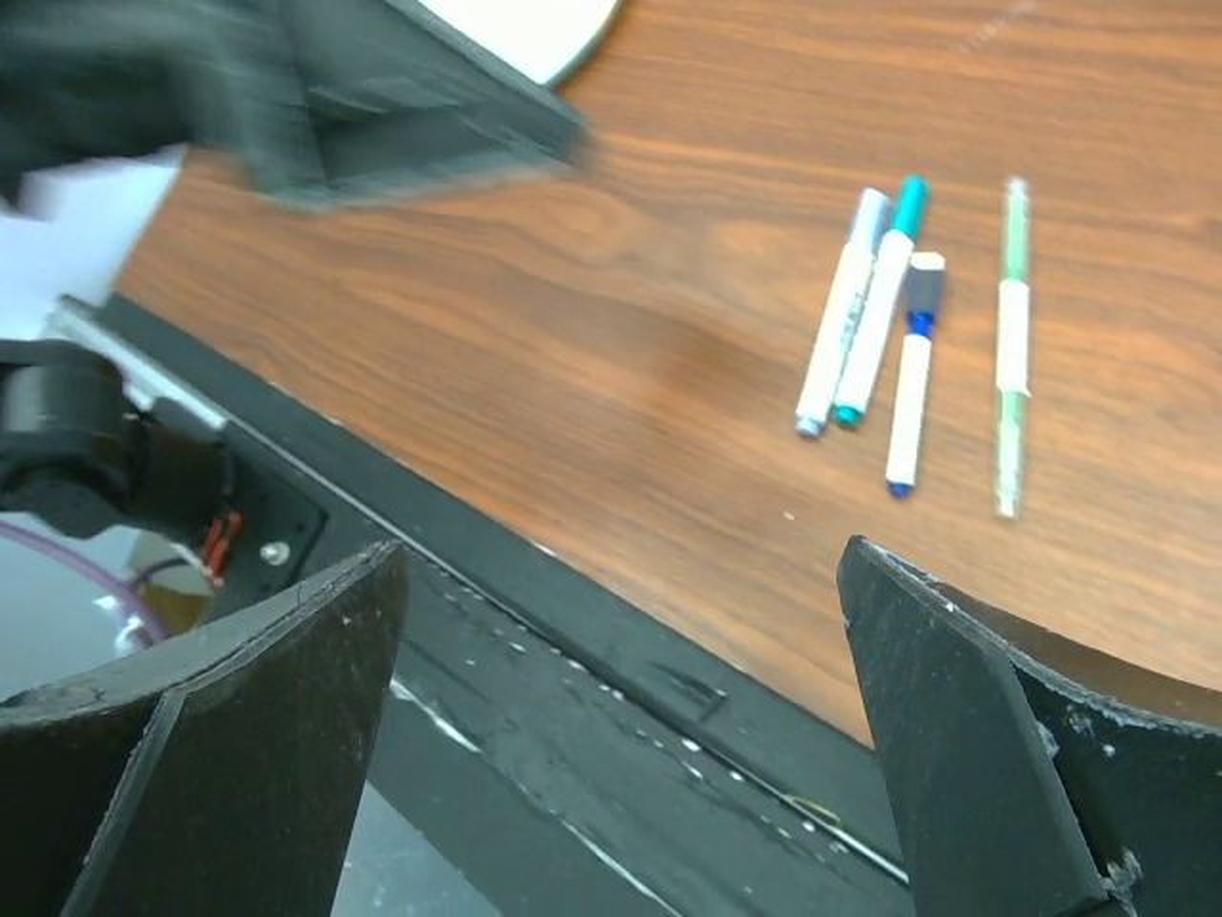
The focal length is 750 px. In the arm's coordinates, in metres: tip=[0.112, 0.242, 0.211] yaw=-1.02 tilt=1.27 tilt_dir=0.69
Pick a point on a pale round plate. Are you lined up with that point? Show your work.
Pale round plate: at (541, 37)
Spot straight below the gripper: (814, 663)
Gap right in the picture ≈ -0.134 m
Gap up in the picture ≈ 0.393 m
Picture right, in the arm's axes = (cos(yaw), sin(yaw)) = (cos(-1.02), sin(-1.02)) = (0.523, -0.852)
Picture up, in the arm's axes = (-sin(yaw), cos(yaw)) = (0.852, 0.523)
Move = gap right · picture right + gap up · picture up = -0.134 · (0.523, -0.852) + 0.393 · (0.852, 0.523) = (0.265, 0.320) m
New position = tip + move = (0.112, 0.242) + (0.265, 0.320) = (0.377, 0.562) m
Length of the move = √(0.265² + 0.320²) = 0.415 m
Lined up (within 0.02 m)? 0.415 ≥ 0.02, so no
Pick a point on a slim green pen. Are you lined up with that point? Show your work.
Slim green pen: at (1012, 291)
Spot straight below the gripper: (814, 663)
Gap right in the picture ≈ 0.100 m
Gap up in the picture ≈ 0.149 m
Picture right, in the arm's axes = (cos(yaw), sin(yaw)) = (cos(-1.02), sin(-1.02)) = (0.523, -0.852)
Picture up, in the arm's axes = (-sin(yaw), cos(yaw)) = (0.852, 0.523)
Move = gap right · picture right + gap up · picture up = 0.100 · (0.523, -0.852) + 0.149 · (0.852, 0.523) = (0.179, -0.007) m
New position = tip + move = (0.112, 0.242) + (0.179, -0.007) = (0.291, 0.235) m
Length of the move = √(0.179² + (-0.007)²) = 0.179 m
Lined up (within 0.02 m)? 0.179 ≥ 0.02, so no
